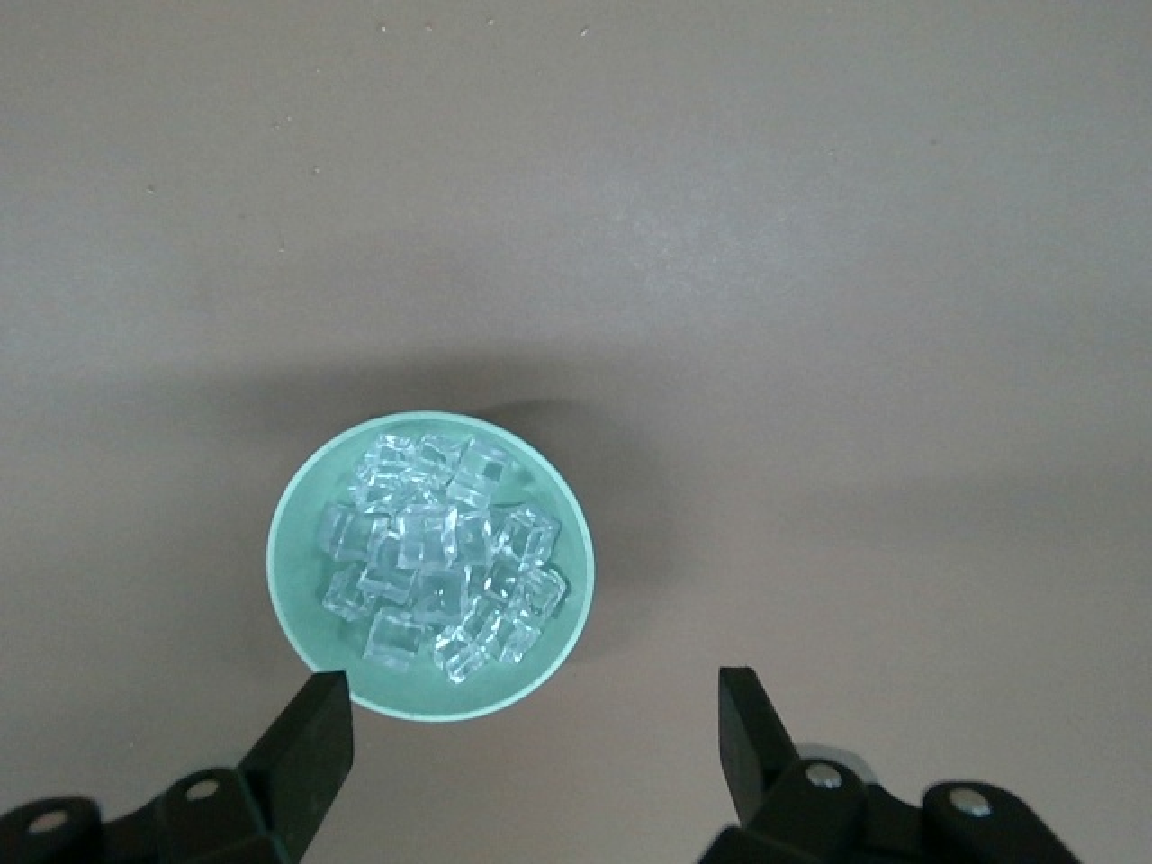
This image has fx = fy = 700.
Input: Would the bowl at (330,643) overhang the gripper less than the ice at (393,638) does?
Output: no
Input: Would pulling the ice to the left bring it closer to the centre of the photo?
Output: no
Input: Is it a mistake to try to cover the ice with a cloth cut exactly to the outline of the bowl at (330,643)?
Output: no
